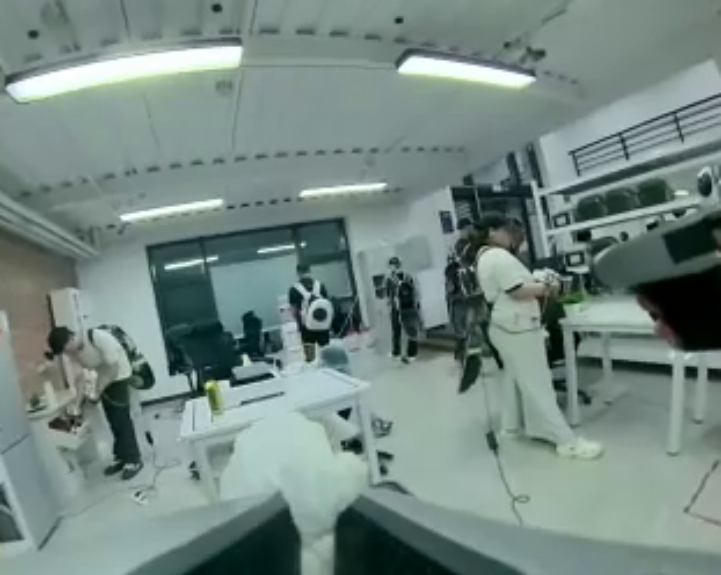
Operator: Which would the camera see as farther away: the spot at (54, 77) or the spot at (49, 242)?
Robot: spot at (49, 242)
Operator: If you measured from the camera, would the spot at (198, 409) or the spot at (61, 286) be closer?
Robot: spot at (198, 409)
Operator: Check whether the distance from the camera to the spot at (98, 244) is below 6 ft.
Robot: No.
Operator: Please report the distance between the lens and the spot at (404, 216). Answer in feet. A rough figure will do. Just the number.
Robot: 17
Operator: What is the true 3D distance from the spot at (404, 216) to the spot at (168, 362) (feet)? A rough figure will do. Just the number.
Robot: 13
